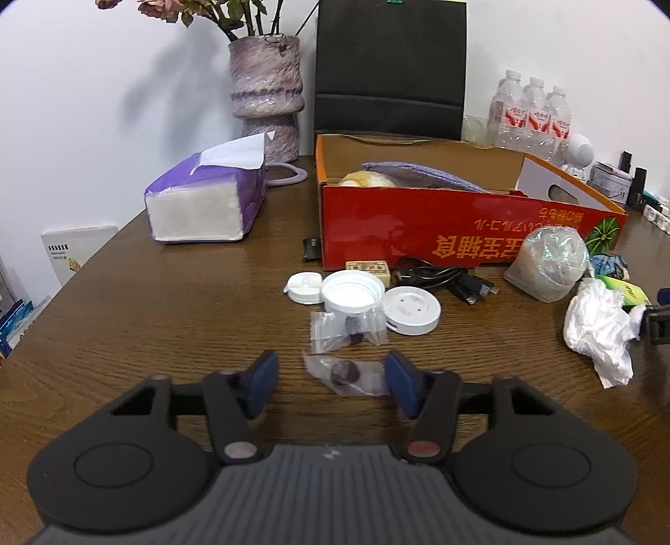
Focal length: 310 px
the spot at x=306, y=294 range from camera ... 21.1 cm
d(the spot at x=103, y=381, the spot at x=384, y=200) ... 22.7 cm
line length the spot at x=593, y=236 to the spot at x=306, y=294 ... 29.0 cm
